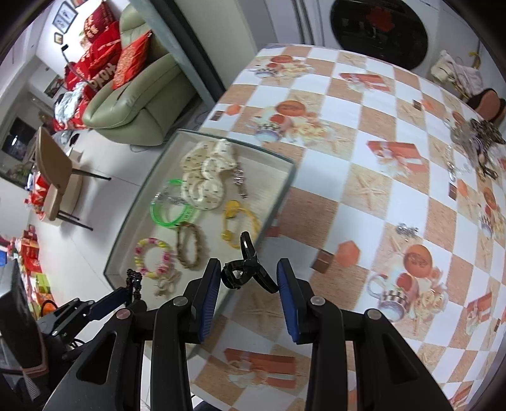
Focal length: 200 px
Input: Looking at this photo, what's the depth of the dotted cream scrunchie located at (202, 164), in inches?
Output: 10.4 inches.
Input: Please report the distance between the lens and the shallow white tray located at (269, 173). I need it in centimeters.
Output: 26.1 centimeters.
